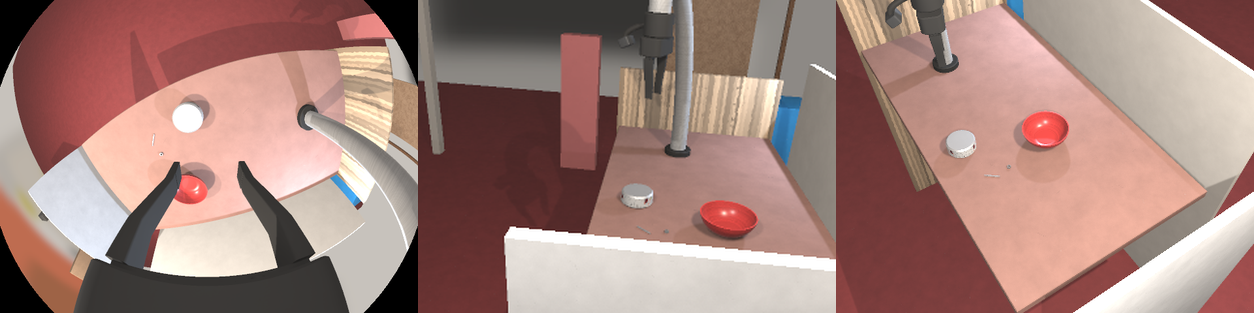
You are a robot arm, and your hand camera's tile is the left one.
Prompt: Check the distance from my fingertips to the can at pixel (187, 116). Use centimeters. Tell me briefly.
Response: The can at pixel (187, 116) lies roughly 25.2cm from the fingertips.

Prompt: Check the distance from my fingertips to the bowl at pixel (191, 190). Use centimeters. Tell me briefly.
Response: The bowl at pixel (191, 190) lies roughly 40.0cm from the fingertips.

